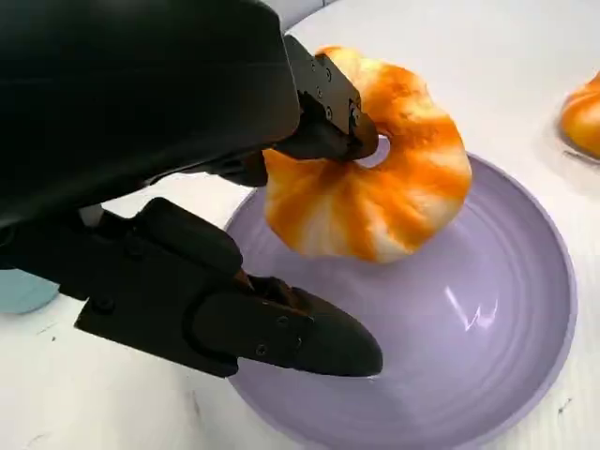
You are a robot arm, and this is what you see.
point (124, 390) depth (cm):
22.6
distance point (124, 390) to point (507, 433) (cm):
21.4
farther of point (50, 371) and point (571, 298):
point (50, 371)
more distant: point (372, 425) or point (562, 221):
point (562, 221)
